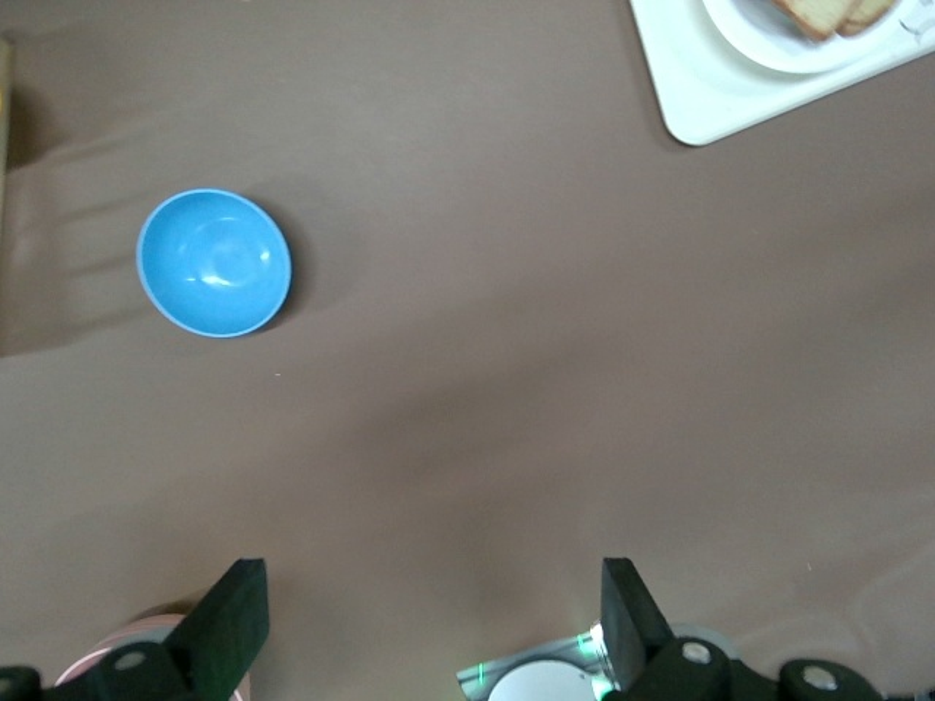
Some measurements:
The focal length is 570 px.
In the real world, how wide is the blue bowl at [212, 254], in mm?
Around 135 millimeters across.

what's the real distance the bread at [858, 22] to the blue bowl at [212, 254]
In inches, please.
25.4 inches

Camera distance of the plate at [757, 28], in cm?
Around 54.4 centimeters.

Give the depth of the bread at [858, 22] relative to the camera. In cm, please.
Roughly 51.8 centimeters from the viewpoint.

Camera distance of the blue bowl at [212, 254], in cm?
It's roughly 55.4 centimeters from the lens.

